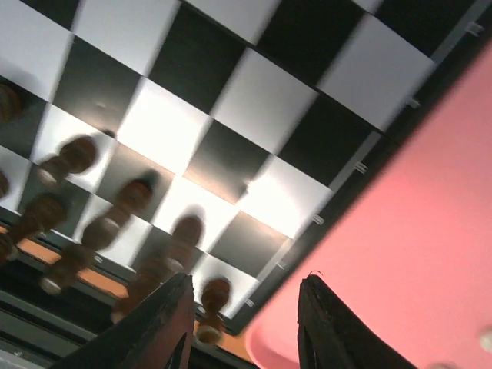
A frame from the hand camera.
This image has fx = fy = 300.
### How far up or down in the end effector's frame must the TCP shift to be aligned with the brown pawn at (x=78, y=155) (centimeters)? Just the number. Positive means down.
-2.7

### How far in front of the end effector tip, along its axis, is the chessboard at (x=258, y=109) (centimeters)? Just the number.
5.6

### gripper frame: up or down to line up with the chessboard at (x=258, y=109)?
up

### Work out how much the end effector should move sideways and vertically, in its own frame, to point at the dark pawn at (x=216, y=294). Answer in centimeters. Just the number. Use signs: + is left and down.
(1.8, 4.9)

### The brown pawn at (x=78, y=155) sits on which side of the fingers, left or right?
left

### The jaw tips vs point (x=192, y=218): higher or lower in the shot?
Lower.

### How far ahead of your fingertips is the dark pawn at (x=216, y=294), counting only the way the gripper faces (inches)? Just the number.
1.8

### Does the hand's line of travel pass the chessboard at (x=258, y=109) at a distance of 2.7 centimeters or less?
No.

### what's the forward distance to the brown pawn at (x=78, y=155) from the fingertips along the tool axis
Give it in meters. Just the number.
0.048

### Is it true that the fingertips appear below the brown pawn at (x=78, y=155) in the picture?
Yes.

